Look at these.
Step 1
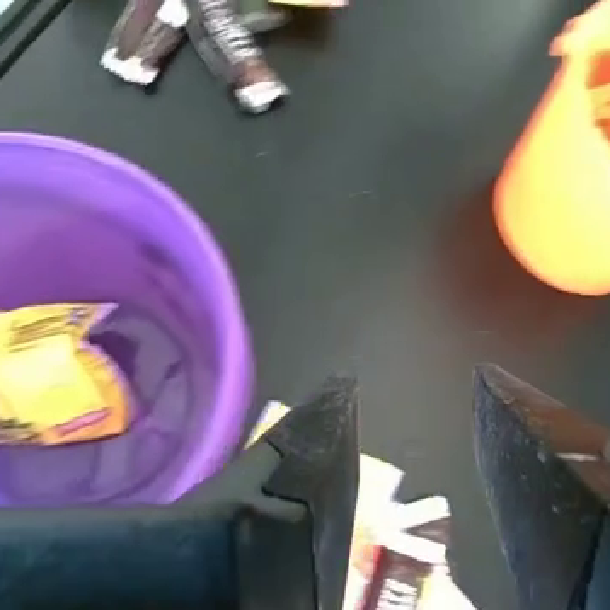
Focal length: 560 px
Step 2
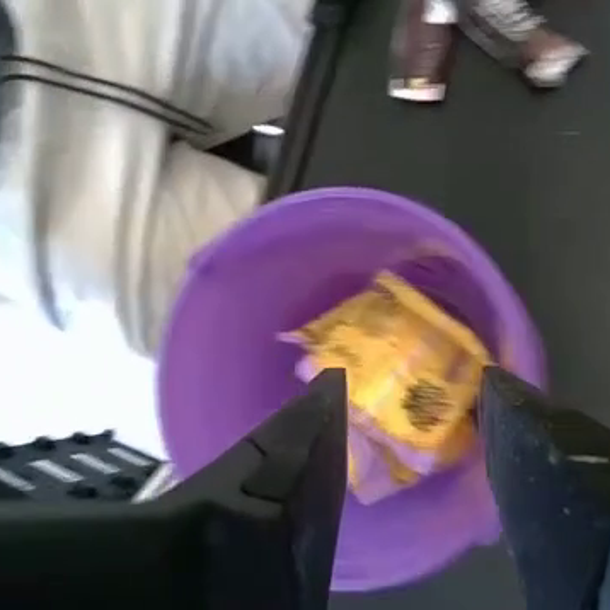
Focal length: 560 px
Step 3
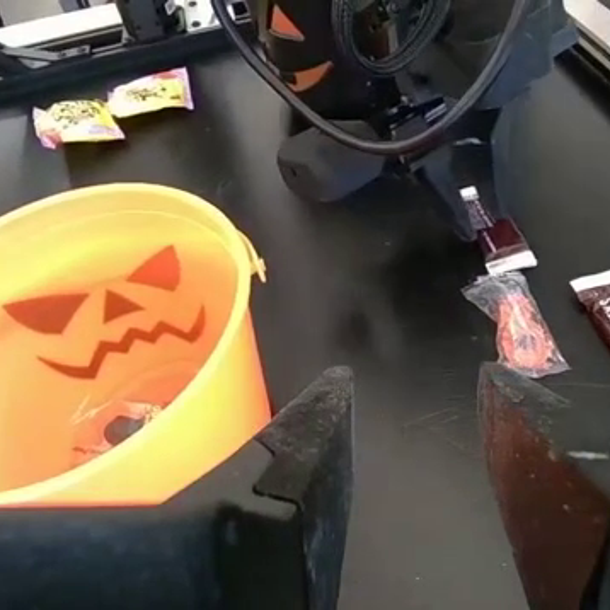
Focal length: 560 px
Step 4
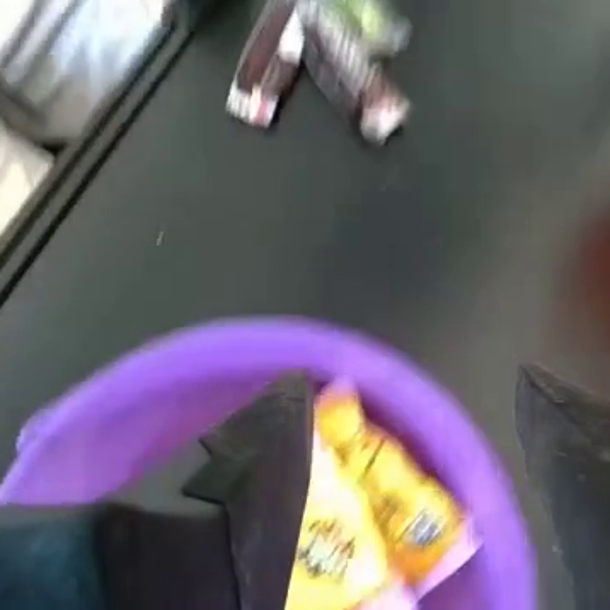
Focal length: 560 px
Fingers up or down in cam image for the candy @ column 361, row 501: down
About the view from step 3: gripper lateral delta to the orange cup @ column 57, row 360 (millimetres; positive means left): +167
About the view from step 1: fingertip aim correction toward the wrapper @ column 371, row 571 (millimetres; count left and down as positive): (+5, +152)
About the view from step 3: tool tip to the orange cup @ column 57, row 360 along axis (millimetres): 160
